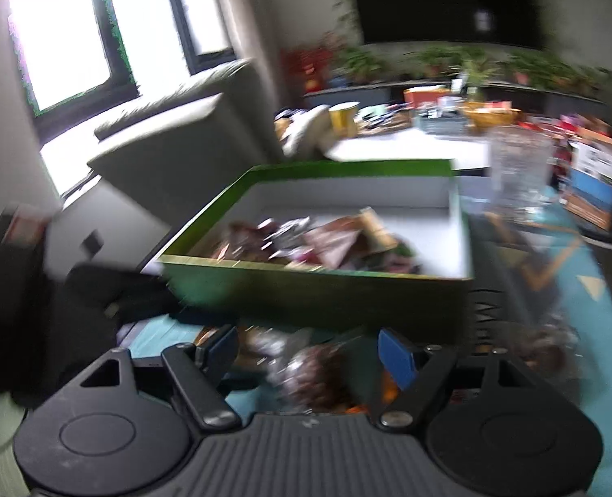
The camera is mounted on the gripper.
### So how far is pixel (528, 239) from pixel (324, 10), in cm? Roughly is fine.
Straight line: 261 centimetres.

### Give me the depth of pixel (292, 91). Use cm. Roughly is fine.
It's about 241 centimetres away.

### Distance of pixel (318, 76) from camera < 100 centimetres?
No

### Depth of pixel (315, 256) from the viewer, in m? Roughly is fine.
Roughly 0.26 metres from the viewpoint.

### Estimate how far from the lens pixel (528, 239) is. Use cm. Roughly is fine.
27 centimetres from the camera.

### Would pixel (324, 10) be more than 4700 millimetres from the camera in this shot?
No

